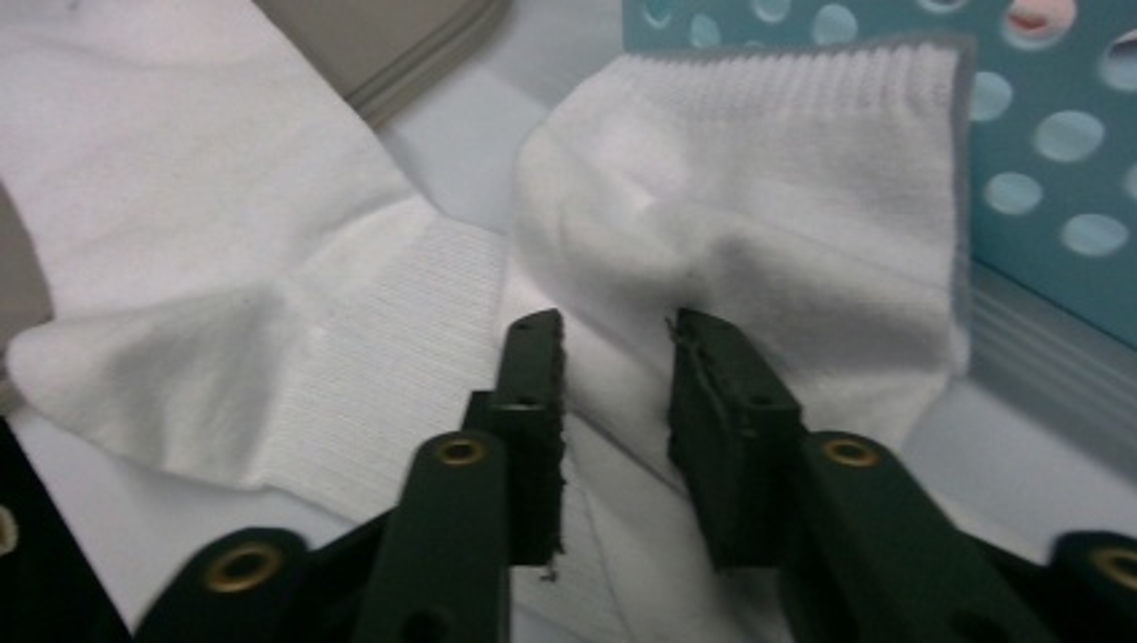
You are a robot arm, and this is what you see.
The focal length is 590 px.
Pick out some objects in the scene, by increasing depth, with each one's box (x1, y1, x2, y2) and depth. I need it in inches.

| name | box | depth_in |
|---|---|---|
| blue perforated plastic basket | [622, 0, 1137, 348] | 3.8 |
| white sock | [499, 40, 971, 640] | 4.2 |
| gray plastic container | [257, 0, 510, 126] | 6.9 |

